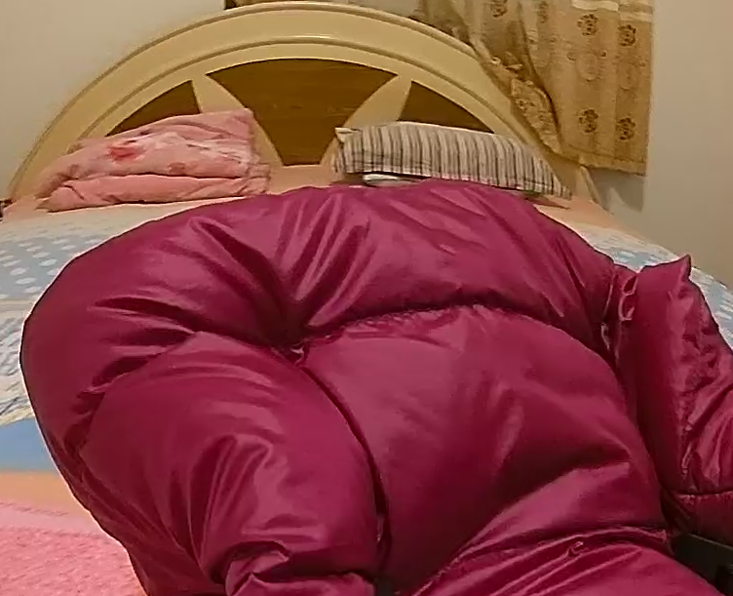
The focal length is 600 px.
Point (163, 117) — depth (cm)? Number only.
179.8
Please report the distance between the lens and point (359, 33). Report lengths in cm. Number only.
176.7
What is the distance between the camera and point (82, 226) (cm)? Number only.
115.4
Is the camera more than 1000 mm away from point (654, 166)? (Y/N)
Y
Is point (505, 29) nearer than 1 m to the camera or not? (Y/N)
N
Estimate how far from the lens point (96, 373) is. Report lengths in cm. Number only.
13.3
